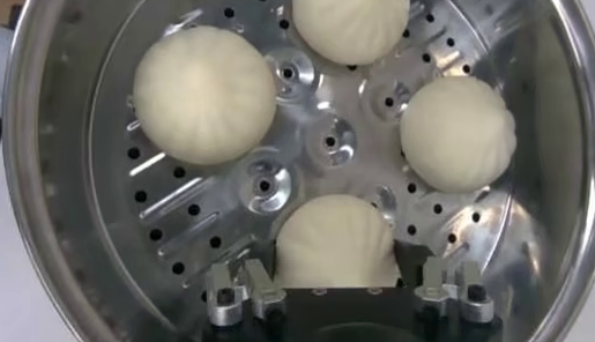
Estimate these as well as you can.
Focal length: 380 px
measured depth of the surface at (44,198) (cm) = 15
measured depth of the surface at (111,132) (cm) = 21
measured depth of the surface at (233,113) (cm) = 20
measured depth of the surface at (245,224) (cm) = 23
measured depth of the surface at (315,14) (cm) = 22
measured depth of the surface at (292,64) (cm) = 24
